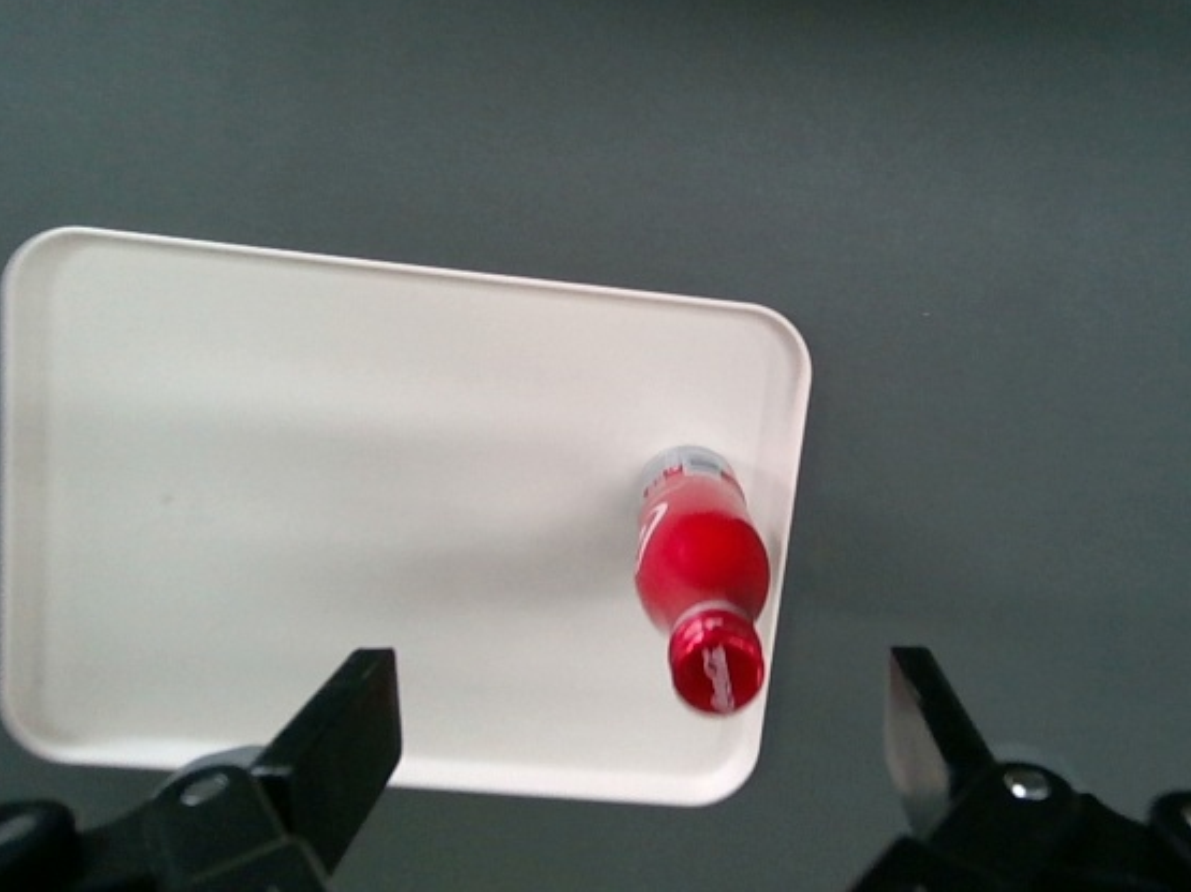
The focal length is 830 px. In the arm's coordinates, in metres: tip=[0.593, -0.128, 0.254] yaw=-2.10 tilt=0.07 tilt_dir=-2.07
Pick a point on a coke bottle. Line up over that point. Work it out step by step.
Coke bottle: at (702, 571)
Spot straight below the gripper: (633, 418)
Gap right in the image ≈ 0.022 m
Gap up in the image ≈ -0.029 m
Image right, in the arm's axes = (cos(yaw), sin(yaw)) = (cos(-2.10), sin(-2.10)) = (-0.505, -0.863)
Image up, in the arm's axes = (-sin(yaw), cos(yaw)) = (0.863, -0.505)
Move = gap right × image right + gap up × image up = 0.022 × (-0.505, -0.863) + (-0.029) × (0.863, -0.505) = (-0.036, -0.004) m
Target = tip + move = (0.593, -0.128) + (-0.036, -0.004) = (0.557, -0.132) m
Distance to move = √((-0.036)² + (-0.004)²) = 0.036 m
Already lined up (within 0.02 m)? 0.036 ≥ 0.02, so no
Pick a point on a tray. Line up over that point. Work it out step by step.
Tray: at (314, 504)
Spot straight below the gripper: (633, 418)
Gap right in the image ≈ -0.160 m
Gap up in the image ≈ -0.039 m
Image right, in the arm's axes = (cos(yaw), sin(yaw)) = (cos(-2.10), sin(-2.10)) = (-0.505, -0.863)
Image up, in the arm's axes = (-sin(yaw), cos(yaw)) = (0.863, -0.505)
Move = gap right × image right + gap up × image up = -0.160 × (-0.505, -0.863) + (-0.039) × (0.863, -0.505) = (0.047, 0.158) m
Target = tip + move = (0.593, -0.128) + (0.047, 0.158) = (0.640, 0.030) m
Distance to move = √(0.047² + 0.158²) = 0.165 m
Already lined up (within 0.02 m)? 0.165 ≥ 0.02, so no
